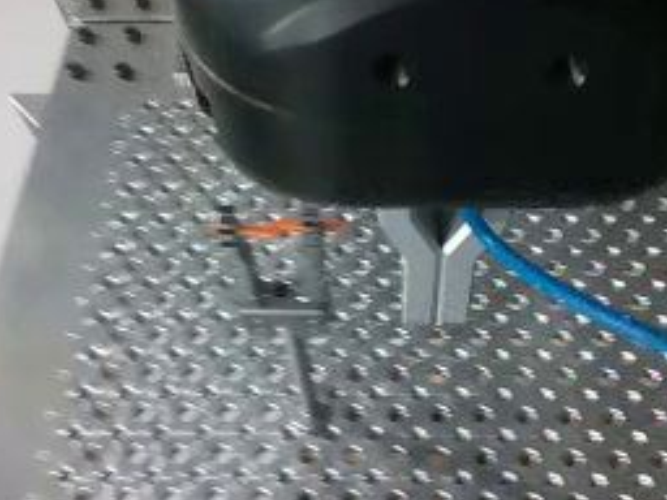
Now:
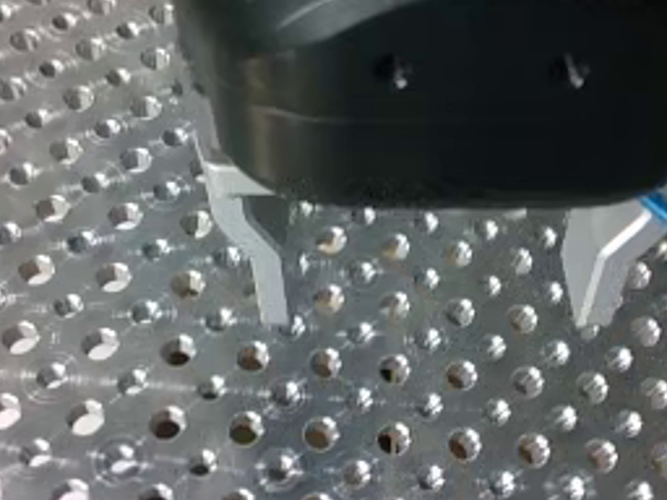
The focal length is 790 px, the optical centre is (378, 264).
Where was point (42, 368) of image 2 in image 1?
out of view
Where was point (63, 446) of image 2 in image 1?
out of view
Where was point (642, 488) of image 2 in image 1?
out of view
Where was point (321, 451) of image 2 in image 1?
out of view
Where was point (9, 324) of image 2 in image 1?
out of view
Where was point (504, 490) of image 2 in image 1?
out of view
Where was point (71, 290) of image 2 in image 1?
out of view
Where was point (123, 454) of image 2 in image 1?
out of view
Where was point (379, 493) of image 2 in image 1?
out of view
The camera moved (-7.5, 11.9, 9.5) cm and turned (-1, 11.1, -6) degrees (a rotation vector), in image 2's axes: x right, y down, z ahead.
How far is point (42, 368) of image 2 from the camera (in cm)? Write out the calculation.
In image 1: out of view, so can't triangulate
Depth by eye ≈ 20.7 cm
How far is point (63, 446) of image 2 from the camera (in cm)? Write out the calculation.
In image 1: out of view, so can't triangulate
Depth by eye ≈ 19.9 cm
